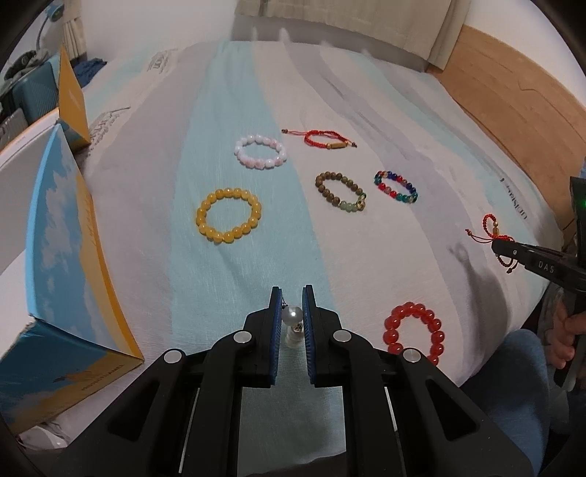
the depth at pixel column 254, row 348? 7.5 cm
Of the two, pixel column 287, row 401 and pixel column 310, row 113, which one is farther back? pixel column 310, row 113
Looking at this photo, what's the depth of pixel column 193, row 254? 19.1 cm
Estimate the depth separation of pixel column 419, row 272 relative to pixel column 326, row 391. 7.4 cm
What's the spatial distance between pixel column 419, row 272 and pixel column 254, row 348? 21.6 cm
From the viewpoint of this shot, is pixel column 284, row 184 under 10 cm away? nope
